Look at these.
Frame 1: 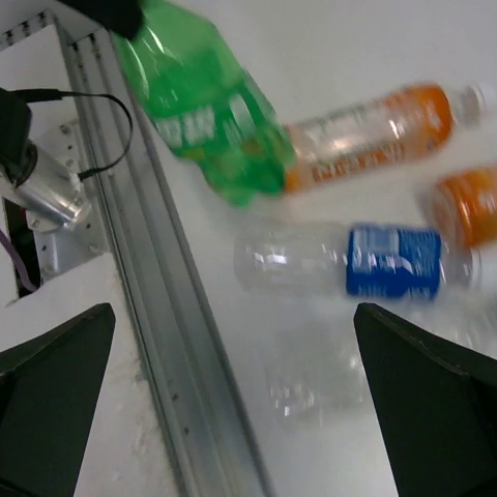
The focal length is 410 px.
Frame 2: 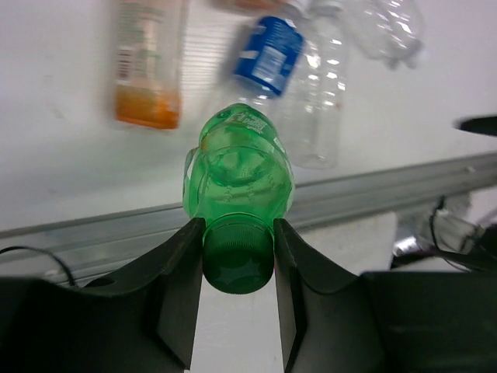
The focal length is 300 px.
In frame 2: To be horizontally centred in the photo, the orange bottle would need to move right.
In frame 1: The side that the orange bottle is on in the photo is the right.
